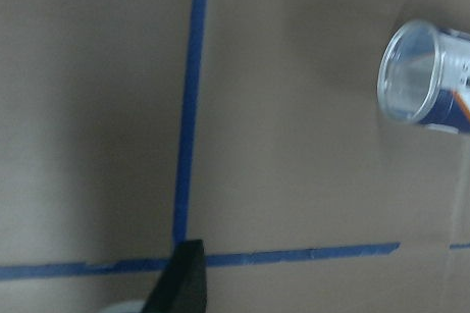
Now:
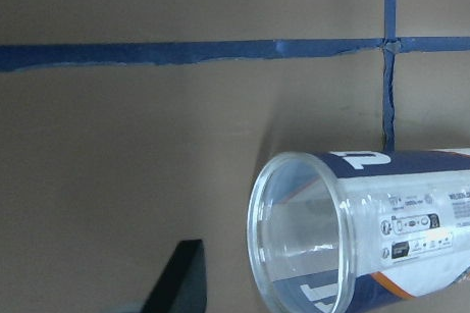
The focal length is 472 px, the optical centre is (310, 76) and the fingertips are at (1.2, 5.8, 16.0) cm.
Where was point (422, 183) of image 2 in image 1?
out of view
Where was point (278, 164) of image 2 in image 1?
[407, 29]
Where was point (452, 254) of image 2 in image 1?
out of view
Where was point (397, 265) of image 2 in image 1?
[469, 92]
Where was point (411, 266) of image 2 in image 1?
out of view
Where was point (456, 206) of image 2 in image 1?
out of view
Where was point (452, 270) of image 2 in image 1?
out of view
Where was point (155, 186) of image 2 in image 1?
[332, 31]
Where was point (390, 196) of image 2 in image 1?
out of view
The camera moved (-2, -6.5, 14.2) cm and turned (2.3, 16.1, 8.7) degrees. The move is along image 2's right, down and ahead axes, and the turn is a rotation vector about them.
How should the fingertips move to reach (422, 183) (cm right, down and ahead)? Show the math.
Match in image 1: out of view, so can't triangulate
Depth ≈ 22.2 cm
Right of the camera = (x − centre x) × depth ÷ focal length = (422 − 310) × 22.2 ÷ 472 = 5.3 cm
Down from the camera = (y − centre y) × depth ÷ focal length = (183 − 76) × 22.2 ÷ 472 = 5.0 cm
Offset = (right, down, depth) − fingertips = (5.3, 5.0, 22.2) − (1.2, 5.8, 16.0) = (4.1, -0.8, 6.2) cm
Between the fingers? no
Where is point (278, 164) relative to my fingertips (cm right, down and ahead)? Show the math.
Match in image 1: (407, 29)
Lens distortion: small
With the camera's turn undone = (407, 29) rotated by (-2.3, -16.1, -8.7) degrees = (267, 45)
Parallax in y = 45 − 164 = -119 px
Pixels from centre = 45 − 76 = -31 px
Depth = (focal length × move down − pixels from centre × move ahead) ÷ parallax = (472 × (-6.5) − (-31) × 14.2) ÷ (-119) = (-3068 − (-440.2)) ÷ (-119) = -2627.8 ÷ (-119) = 22.1 cm
Right of the camera = (x − centre x) × depth ÷ focal length = (278 − 310) × 22.1 ÷ 472 = -1.5 cm
Down from the camera = (y − centre y) × depth ÷ focal length = (164 − 76) × 22.1 ÷ 472 = 4.1 cm
Offset = (right, down, depth) − fingertips = (-1.5, 4.1, 22.1) − (1.2, 5.8, 16.0) = (-2.7, -1.7, 6.1) cm
Between the fingers? no
